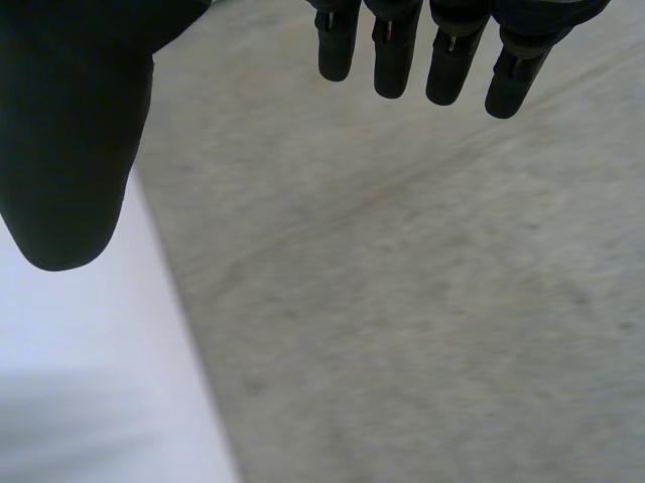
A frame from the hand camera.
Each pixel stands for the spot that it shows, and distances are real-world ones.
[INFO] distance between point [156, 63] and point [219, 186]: 0.355 meters
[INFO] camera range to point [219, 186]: 0.734 meters
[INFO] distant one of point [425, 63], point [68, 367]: point [425, 63]
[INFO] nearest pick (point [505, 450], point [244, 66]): point [505, 450]
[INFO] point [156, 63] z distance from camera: 0.859 meters
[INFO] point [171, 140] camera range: 0.785 meters
